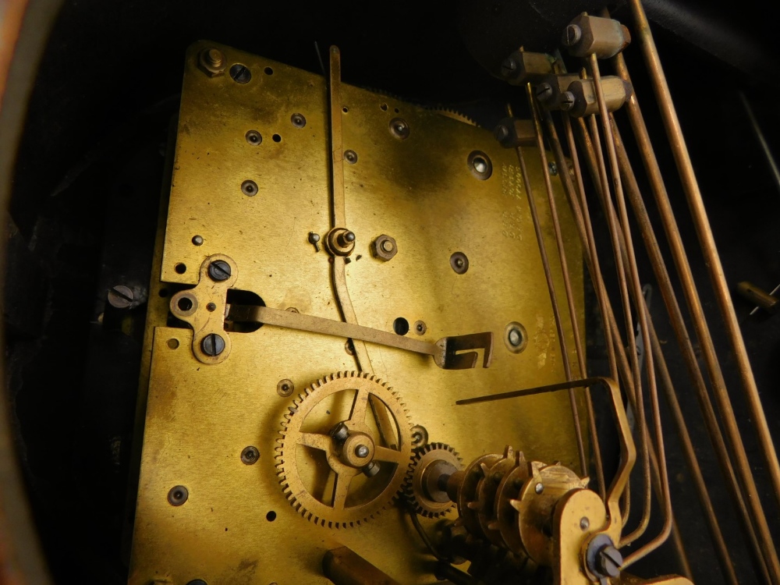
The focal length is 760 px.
The toothed gear at (345, 452) is approximately 3.8 centimeters in width.
In the real world, the longest dimension of the brass bracket at (374, 335) is about 7.1 centimeters.
